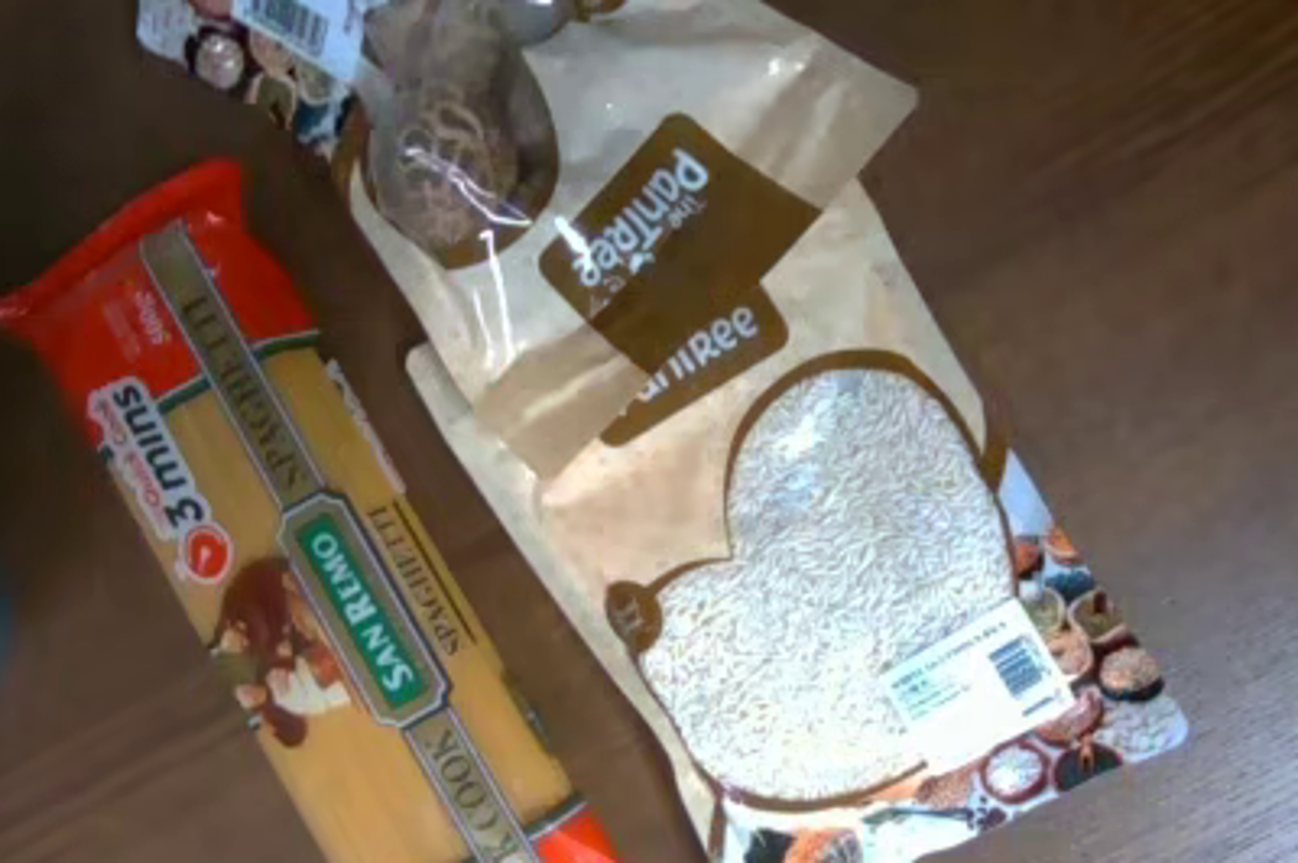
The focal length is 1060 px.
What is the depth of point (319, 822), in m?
0.345
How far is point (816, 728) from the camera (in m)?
0.332
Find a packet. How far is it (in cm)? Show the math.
Location: (163, 319)
Opposite edges: (230, 687), (439, 562)
Apparent size = √((439 - 230)² + (687 - 562)²) = 244 px
Physical size ≈ 7.9 cm
Depth = focal length × physical size / apparent size = 1060 × 7.9 / 244 = 34.3 cm
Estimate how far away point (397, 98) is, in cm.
32.2
